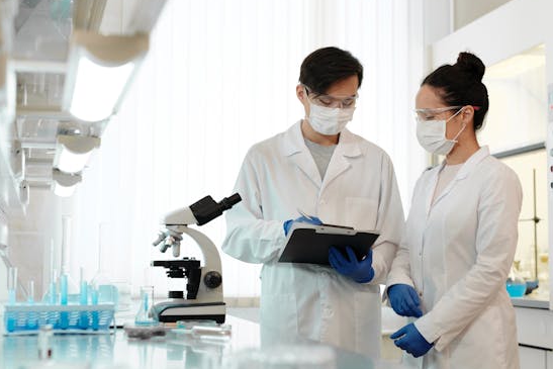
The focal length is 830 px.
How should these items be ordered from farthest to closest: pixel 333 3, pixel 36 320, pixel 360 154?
pixel 333 3 → pixel 360 154 → pixel 36 320

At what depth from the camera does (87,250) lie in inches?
170

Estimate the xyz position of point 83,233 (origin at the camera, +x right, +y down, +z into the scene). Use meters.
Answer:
(-1.00, 0.25, 4.34)

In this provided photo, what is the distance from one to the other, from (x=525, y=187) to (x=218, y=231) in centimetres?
160

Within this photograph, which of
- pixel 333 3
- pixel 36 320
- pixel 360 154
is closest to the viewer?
pixel 36 320

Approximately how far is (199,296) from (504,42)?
212 centimetres

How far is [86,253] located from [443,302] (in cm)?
251

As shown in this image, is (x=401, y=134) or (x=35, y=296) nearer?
(x=35, y=296)

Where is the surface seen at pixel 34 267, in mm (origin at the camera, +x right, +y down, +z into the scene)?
(-1248, 427, 4321)

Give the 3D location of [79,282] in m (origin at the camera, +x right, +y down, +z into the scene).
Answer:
(-0.52, 0.26, 2.21)

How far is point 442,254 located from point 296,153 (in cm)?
58

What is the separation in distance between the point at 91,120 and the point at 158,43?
2.87 metres

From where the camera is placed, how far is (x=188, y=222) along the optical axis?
93.2 inches

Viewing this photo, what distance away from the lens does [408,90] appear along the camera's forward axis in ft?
16.0

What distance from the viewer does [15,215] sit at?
4.33 metres

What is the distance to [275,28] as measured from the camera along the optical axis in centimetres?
469

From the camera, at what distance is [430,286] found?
2429 millimetres

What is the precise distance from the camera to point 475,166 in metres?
2.39

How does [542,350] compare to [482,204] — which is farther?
[542,350]

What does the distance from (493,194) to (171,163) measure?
2.47 metres

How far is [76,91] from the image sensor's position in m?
1.48

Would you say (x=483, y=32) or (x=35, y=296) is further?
(x=483, y=32)

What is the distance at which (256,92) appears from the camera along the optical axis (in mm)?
4620
